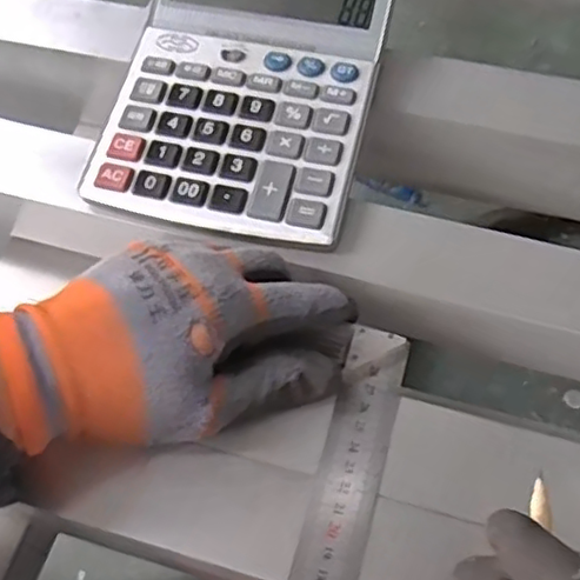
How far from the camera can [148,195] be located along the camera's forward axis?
0.40 metres

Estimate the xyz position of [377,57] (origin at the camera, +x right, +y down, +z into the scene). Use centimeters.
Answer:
(5.1, -13.6, 43.9)

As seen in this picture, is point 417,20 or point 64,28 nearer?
point 417,20

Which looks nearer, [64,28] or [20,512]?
[20,512]

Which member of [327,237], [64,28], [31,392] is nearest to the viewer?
[31,392]

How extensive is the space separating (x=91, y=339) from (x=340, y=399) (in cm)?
12.2

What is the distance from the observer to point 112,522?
0.33 m

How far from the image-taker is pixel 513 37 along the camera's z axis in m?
1.34

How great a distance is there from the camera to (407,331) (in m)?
0.41

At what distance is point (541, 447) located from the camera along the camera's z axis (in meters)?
0.35

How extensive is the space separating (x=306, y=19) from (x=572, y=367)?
0.842 feet

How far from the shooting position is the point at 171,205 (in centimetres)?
39.7

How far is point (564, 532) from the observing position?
33.5 centimetres

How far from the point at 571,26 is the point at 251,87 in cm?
108.8

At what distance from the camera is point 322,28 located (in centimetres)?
44.9

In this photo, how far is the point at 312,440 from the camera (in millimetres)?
347

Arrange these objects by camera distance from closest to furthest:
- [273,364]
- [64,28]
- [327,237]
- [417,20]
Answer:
[273,364]
[327,237]
[417,20]
[64,28]

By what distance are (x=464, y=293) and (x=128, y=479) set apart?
202mm

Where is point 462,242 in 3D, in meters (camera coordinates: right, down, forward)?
(0.094, -0.025, 0.406)

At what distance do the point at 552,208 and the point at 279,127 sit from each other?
20.3 cm

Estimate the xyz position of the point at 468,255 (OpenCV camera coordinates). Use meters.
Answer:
(0.097, -0.018, 0.406)

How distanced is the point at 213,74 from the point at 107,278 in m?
0.16
